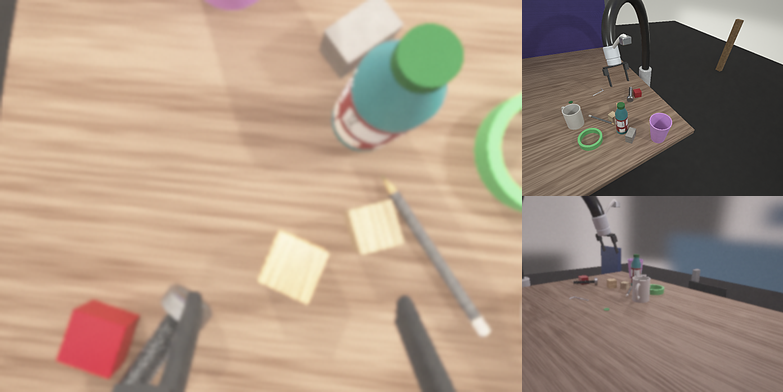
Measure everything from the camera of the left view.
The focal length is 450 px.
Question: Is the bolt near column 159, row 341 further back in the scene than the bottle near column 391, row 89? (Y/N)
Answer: Y

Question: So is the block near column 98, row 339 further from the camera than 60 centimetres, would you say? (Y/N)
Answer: N

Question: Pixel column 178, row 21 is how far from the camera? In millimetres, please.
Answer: 360 millimetres

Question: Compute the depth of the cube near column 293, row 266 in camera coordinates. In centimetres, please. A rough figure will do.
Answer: 32 centimetres

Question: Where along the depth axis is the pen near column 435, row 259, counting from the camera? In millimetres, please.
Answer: 342 millimetres

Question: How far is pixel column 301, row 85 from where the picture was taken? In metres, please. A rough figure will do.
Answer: 0.36 metres

